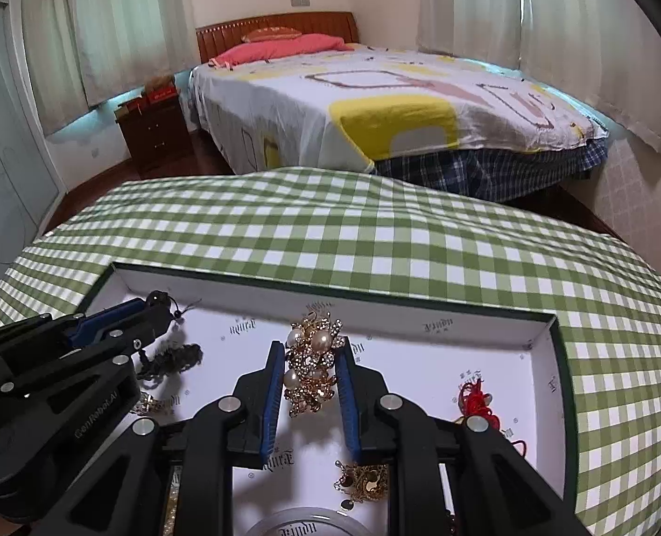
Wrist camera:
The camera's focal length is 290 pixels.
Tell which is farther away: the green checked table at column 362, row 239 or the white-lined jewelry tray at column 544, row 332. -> The green checked table
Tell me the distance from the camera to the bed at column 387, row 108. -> About 13.3 inches
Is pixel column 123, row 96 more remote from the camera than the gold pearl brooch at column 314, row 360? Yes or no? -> Yes
